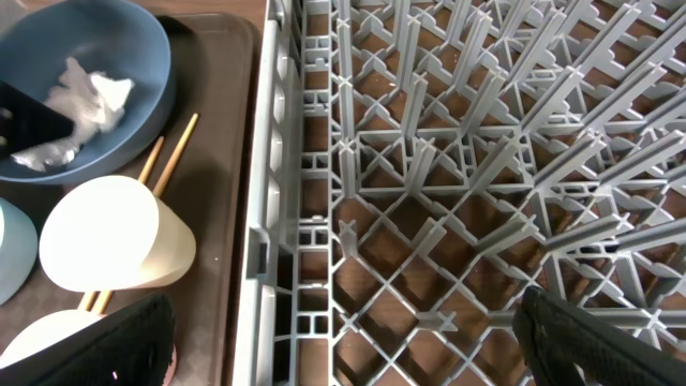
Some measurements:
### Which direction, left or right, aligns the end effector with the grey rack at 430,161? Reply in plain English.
Looks like right.

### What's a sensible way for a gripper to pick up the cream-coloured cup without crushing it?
Grip its sides gently

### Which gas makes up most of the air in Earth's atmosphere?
Nitrogen

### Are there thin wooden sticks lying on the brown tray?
Yes, thin wooden sticks are lying on the tray, partly under a cup.

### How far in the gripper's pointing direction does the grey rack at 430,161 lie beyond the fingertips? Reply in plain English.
Looks like 6 inches.

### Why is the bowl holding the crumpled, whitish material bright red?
That bowl isn't red; it's blue.

